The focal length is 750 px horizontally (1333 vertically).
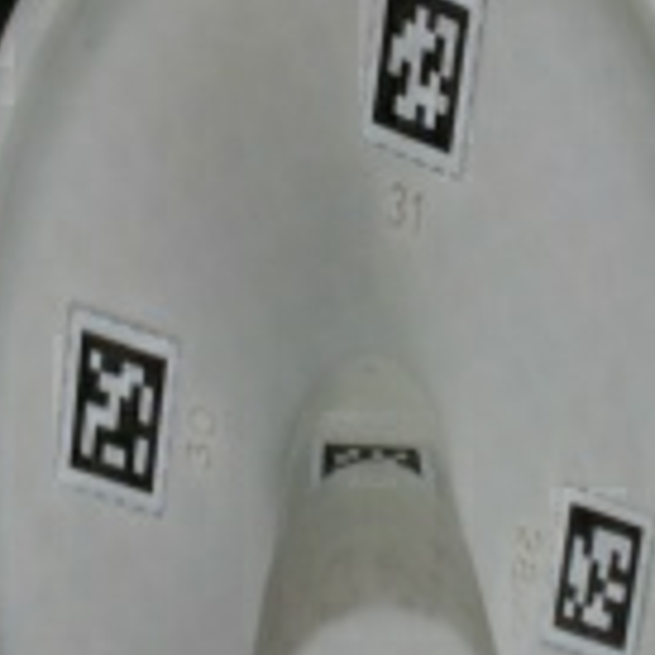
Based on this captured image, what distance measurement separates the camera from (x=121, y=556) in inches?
7.67

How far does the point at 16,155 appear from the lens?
177 millimetres

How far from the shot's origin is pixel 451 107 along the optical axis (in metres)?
0.181

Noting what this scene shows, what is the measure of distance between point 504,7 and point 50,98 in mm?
105

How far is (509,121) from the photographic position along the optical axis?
0.595ft

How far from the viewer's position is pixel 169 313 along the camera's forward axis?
7.41 inches

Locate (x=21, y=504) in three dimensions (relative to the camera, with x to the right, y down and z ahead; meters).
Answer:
(-0.074, 0.024, 0.193)

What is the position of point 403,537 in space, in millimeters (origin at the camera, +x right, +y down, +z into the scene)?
(12, 18, 116)

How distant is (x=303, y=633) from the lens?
10.2cm

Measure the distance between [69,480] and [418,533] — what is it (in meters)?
0.107

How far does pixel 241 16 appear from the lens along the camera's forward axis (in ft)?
0.592

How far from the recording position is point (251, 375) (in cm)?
19.0

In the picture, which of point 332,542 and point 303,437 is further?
point 303,437

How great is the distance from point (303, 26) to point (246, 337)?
0.044 metres

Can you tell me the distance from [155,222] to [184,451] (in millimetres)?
32

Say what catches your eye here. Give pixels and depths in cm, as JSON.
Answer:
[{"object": "disc", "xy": [341, 222], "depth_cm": 18.5}]

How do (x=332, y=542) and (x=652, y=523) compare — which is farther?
(x=652, y=523)
